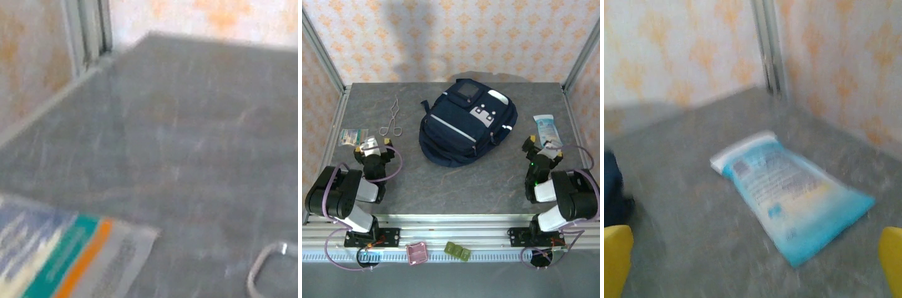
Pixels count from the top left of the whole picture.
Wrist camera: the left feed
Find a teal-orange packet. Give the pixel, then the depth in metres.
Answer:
(0, 263), 0.254 metres

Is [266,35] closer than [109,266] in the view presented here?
No

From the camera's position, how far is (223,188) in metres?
0.303

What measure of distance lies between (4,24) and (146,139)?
188 mm

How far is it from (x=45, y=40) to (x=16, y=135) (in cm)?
16.9

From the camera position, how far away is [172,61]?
0.483 meters

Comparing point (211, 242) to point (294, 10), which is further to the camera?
point (294, 10)

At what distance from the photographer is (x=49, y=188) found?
316 millimetres

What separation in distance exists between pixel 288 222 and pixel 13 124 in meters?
0.306

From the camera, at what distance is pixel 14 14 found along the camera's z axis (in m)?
0.466

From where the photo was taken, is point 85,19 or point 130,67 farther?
point 85,19

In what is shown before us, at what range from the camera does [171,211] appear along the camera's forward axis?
287mm

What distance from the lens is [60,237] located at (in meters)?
0.271

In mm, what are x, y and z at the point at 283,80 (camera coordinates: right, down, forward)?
(121, -61, 433)

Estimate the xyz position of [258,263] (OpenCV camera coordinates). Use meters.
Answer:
(0.056, 0.059, 0.244)

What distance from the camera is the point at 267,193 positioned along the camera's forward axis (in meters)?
0.294

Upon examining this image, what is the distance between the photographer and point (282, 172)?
0.313 metres

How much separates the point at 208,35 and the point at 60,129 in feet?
0.733
